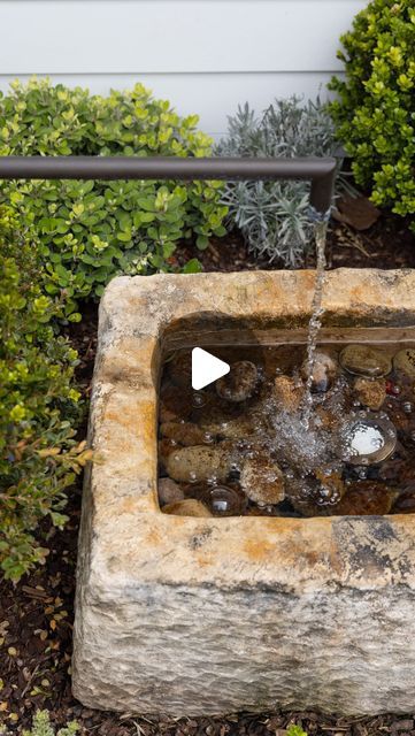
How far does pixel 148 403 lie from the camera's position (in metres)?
2.39

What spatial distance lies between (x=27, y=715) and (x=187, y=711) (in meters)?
0.43

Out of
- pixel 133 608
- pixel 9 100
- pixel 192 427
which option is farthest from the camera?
pixel 9 100

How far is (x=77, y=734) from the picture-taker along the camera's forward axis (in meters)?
2.52

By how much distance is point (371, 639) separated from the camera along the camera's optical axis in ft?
7.23

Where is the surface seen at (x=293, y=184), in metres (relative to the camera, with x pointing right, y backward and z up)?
(0.32, -3.53, 0.68)

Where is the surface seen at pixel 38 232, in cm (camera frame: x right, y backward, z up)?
(-56, -319, 45)

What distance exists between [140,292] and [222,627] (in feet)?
3.09

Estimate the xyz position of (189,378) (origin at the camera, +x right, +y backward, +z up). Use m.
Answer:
(-0.05, -2.75, -0.03)

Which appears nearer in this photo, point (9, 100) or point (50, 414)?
point (50, 414)

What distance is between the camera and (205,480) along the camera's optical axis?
102 inches

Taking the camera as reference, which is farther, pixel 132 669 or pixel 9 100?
pixel 9 100

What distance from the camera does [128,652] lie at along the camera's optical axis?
2.25 meters

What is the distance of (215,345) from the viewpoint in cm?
280

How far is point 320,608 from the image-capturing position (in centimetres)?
212

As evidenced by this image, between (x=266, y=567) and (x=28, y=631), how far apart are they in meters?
0.88

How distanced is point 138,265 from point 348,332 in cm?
78

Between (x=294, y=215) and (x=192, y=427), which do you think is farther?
(x=294, y=215)

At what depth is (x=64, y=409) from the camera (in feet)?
8.95

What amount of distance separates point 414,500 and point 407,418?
29 cm

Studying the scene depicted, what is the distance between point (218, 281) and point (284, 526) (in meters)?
0.81

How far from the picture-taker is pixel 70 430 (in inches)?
91.6

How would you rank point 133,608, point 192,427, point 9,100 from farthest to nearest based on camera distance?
point 9,100 > point 192,427 > point 133,608
